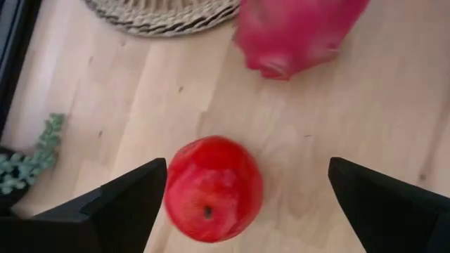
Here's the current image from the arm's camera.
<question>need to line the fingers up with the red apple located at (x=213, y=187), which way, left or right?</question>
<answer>left</answer>
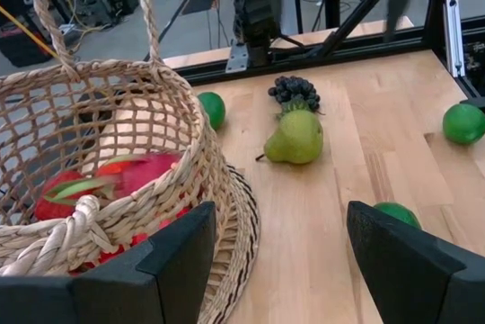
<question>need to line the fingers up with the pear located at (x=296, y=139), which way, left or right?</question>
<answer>right</answer>
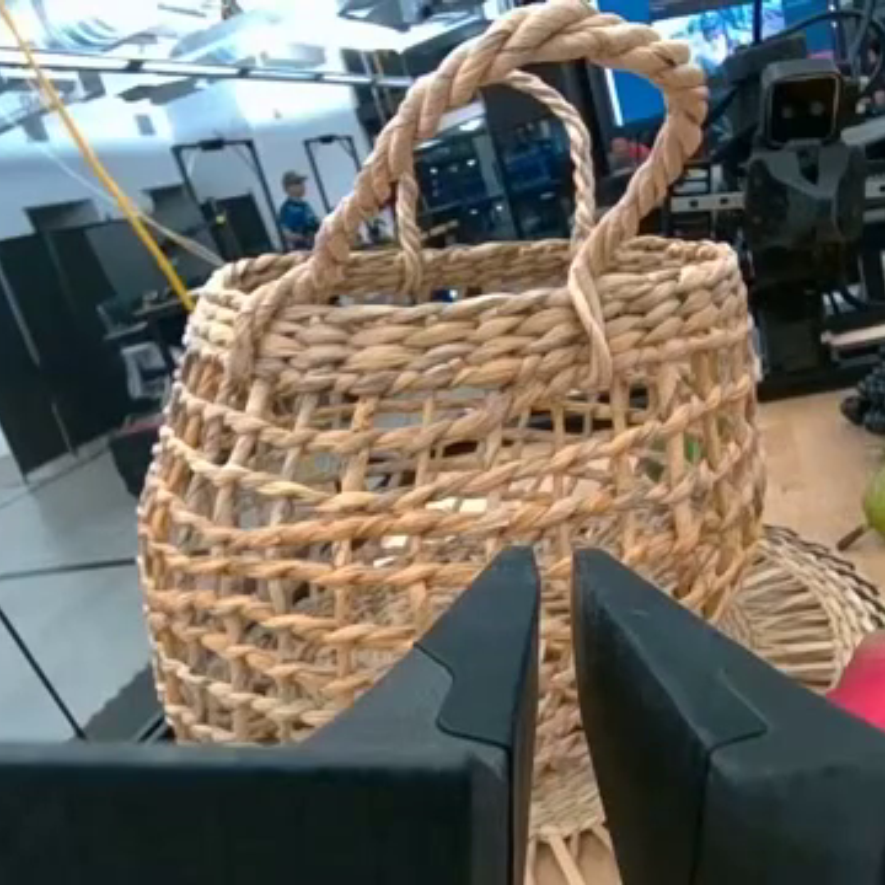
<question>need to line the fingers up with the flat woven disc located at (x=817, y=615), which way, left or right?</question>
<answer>right</answer>
